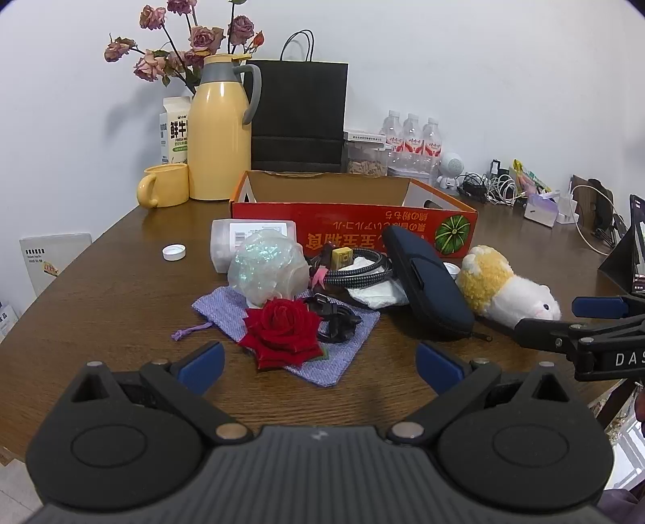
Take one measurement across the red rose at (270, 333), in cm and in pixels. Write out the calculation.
True size ≈ 5.3 cm
Edge pixels: (244, 335), (317, 330)
Apparent size = √((317 − 244)² + (335 − 330)²) = 73 px
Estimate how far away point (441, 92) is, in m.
0.756
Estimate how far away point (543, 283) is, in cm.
35.5
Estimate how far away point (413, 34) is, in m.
0.660
